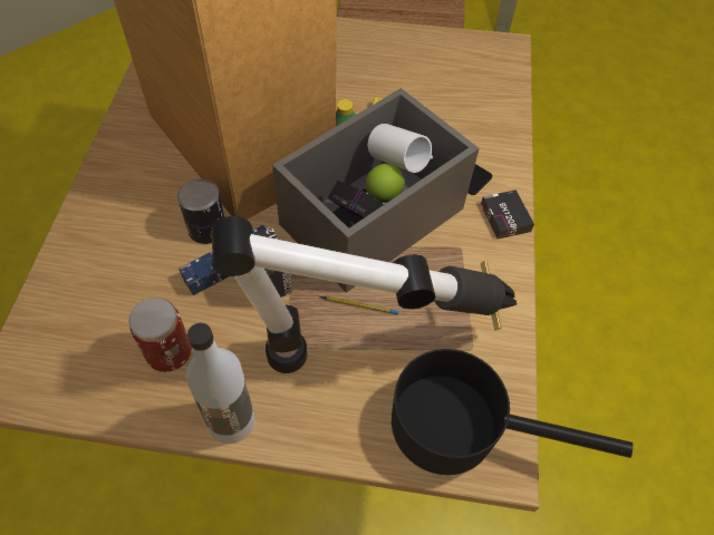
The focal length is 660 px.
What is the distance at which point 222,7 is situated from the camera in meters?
0.89

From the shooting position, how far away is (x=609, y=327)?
2.15 metres

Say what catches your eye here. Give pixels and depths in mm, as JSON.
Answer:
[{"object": "bottle", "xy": [219, 387], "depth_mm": 861}, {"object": "pen", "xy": [360, 304], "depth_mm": 1161}, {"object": "can", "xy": [200, 208], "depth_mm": 1143}, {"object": "box", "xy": [354, 200], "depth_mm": 1159}]

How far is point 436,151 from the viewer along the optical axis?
123.4 centimetres

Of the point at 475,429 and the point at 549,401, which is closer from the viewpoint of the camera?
the point at 475,429

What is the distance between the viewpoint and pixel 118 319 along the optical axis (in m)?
1.14

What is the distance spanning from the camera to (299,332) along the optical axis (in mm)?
1015

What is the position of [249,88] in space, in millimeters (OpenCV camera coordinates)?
(-170, -282, 1028)

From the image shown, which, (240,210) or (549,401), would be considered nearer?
(240,210)

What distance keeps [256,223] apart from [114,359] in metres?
0.36

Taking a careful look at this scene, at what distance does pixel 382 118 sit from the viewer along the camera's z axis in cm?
123.5

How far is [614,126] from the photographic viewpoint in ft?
8.70

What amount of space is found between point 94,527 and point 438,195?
4.378ft

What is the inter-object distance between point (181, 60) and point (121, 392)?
0.55 m

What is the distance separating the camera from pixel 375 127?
1.21m

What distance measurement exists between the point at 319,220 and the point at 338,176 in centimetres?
20.3

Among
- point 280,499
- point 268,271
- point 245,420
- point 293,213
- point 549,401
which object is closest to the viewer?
point 245,420

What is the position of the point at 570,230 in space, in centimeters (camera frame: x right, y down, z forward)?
(75.5, -13.2, 236.3)
